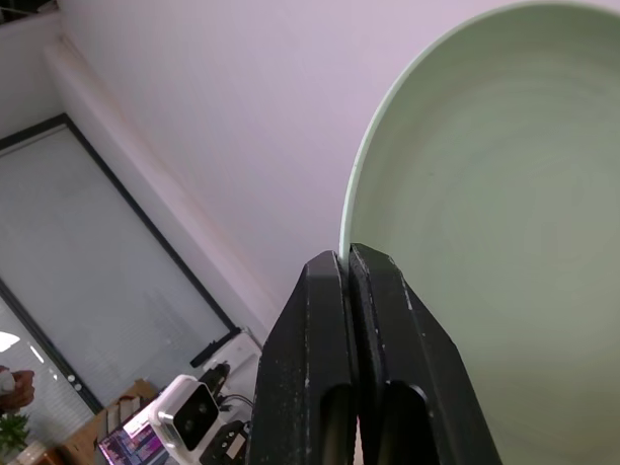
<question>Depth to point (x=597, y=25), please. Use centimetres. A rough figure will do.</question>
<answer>about 13 cm</answer>
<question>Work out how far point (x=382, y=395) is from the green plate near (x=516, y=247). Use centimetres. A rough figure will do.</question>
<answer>about 9 cm</answer>
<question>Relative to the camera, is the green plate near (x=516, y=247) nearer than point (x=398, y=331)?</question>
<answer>no</answer>
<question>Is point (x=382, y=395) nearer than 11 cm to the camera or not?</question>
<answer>yes</answer>
